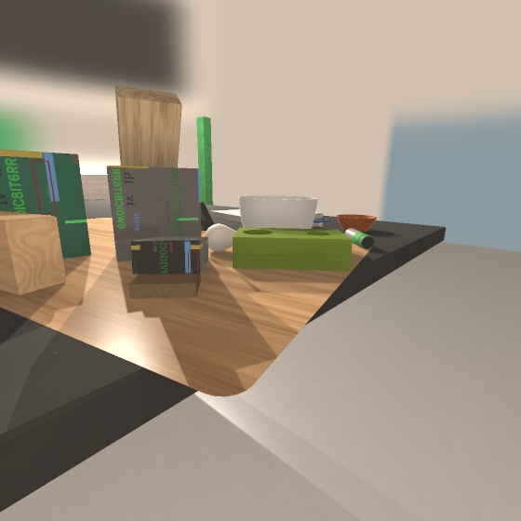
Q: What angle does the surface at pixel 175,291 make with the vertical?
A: 0 deg
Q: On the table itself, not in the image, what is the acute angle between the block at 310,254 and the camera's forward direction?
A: 88 deg
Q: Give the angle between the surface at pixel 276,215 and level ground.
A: 81 deg
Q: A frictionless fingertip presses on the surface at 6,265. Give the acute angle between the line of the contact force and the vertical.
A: 90 deg
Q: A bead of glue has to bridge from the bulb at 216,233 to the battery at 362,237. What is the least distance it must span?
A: 14.6 centimeters
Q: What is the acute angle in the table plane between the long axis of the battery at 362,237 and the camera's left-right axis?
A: 86 deg
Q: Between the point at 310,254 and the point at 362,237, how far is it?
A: 13.3 centimeters
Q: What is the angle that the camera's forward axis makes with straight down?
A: 75 deg
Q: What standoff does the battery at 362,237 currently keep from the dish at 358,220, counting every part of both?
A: 7.6 centimeters
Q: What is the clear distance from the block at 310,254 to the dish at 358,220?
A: 18.9 centimeters
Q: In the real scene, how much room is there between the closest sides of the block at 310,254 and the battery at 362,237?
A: 5.5 centimeters
